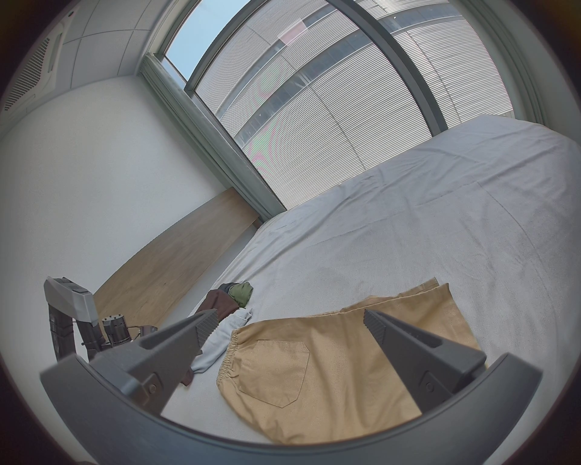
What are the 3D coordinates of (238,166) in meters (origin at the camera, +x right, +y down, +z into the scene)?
(-0.438, -0.558, 1.238)

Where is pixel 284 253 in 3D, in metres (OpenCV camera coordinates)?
(-0.024, 0.088, 0.671)

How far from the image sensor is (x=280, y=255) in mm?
675

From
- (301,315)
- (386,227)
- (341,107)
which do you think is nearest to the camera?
(301,315)

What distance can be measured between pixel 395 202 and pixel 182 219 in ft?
4.03

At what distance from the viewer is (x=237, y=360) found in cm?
27.4

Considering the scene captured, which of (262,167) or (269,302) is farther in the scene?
(262,167)

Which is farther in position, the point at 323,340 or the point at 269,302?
the point at 269,302

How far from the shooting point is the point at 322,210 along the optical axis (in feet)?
2.69

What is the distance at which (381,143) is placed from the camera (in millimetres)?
891

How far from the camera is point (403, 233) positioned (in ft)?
1.06

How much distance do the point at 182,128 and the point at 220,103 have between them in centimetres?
45.4

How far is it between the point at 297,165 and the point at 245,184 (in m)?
0.48

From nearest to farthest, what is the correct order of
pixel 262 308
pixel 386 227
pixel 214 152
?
pixel 386 227 → pixel 262 308 → pixel 214 152

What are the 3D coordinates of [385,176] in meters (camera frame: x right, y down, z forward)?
(0.450, -0.267, 0.645)

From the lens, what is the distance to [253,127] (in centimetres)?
116.5

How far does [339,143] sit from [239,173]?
845 millimetres

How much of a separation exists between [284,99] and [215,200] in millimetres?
974

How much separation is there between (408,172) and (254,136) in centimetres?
119.3

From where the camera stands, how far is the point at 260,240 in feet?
3.52

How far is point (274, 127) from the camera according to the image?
3.621 feet

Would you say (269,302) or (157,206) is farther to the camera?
(157,206)

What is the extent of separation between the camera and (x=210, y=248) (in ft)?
3.48
